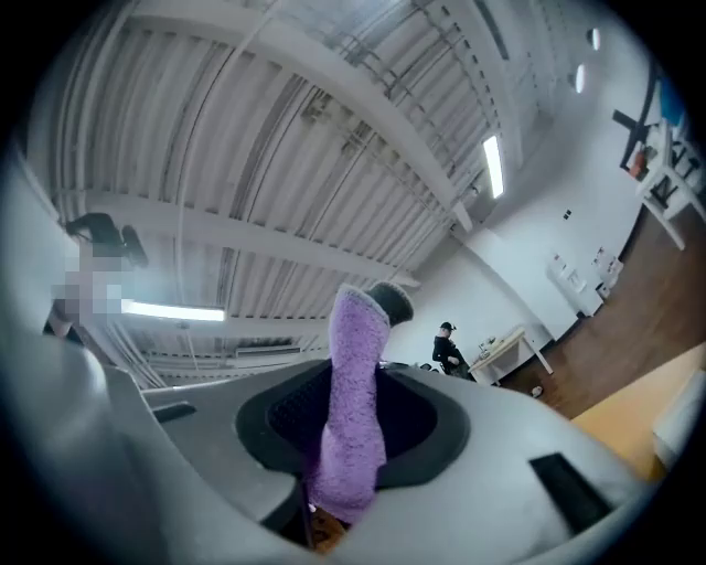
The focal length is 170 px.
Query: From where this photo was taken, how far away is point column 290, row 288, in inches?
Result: Point column 290, row 288 sits about 100.8 in away.
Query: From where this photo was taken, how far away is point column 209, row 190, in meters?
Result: Looks like 1.156 m.
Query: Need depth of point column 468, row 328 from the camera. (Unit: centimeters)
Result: 284.4 cm or so.
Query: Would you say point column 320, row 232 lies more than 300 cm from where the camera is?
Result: No.
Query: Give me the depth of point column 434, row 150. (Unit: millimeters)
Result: Looks like 1728 mm.
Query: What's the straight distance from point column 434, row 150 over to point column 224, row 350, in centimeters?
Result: Somewhere around 520.2 cm.
